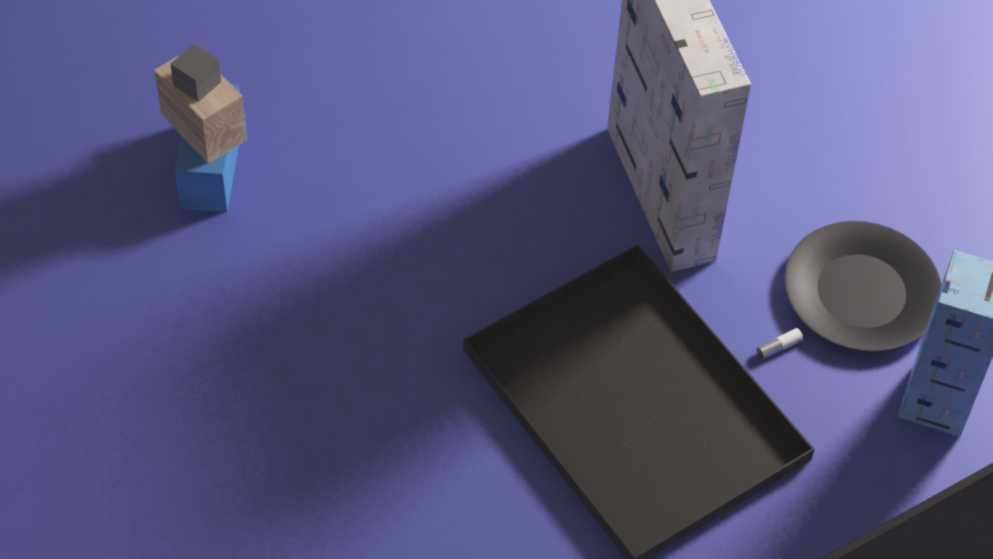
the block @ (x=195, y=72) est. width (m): 0.05
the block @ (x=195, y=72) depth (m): 2.25
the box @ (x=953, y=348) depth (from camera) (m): 2.12
